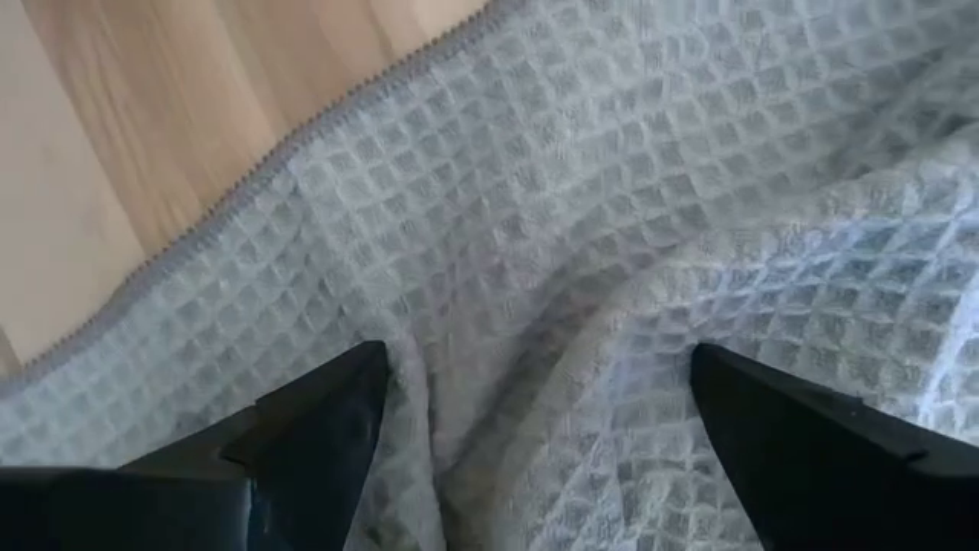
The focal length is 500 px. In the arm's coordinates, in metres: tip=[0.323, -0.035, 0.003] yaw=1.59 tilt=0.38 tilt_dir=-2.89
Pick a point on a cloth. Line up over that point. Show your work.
Cloth: pixel (637, 178)
Going straight down, the gripper lands at: (543, 355)
Error right in the picture ≈ 0.022 m
Error up in the picture ≈ 0.042 m
Picture right, in the arm's axes = (cos(yaw), sin(yaw)) = (cos(1.59), sin(1.59)) = (-0.019, 1.000)
Picture up, in the arm's axes = (-sin(yaw), cos(yaw)) = (-1.000, -0.019)
Move = error right · picture right + error up · picture up = 0.022 · (-0.019, 1.000) + 0.042 · (-1.000, -0.019) = (-0.042, 0.021) m
Goal = tip + move = (0.323, -0.035) + (-0.042, 0.021) = (0.281, -0.014) m
Length of the move = √((-0.042)² + 0.021²) = 0.047 m
Lined up before moving (within 0.02 m)? 0.047 ≥ 0.02, so no
